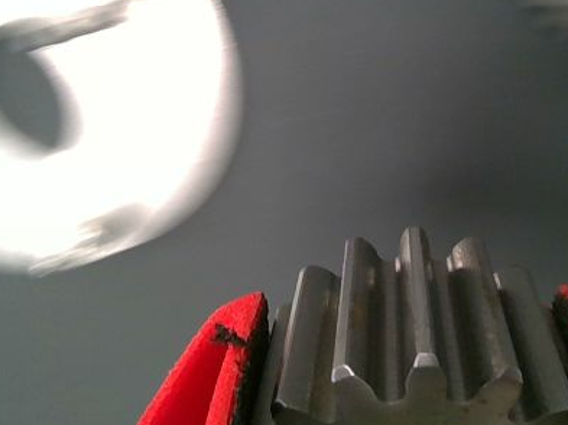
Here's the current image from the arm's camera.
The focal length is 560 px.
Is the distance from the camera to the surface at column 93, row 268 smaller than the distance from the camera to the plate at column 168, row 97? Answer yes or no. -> No.
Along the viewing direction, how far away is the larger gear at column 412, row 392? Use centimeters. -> Around 7.0 centimeters.
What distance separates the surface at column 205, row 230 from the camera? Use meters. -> Around 0.229 meters.
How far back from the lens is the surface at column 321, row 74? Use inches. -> Around 7.7 inches.
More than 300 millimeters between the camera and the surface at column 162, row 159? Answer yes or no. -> No.
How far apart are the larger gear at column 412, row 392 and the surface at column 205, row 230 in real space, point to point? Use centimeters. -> Around 16.6 centimeters.
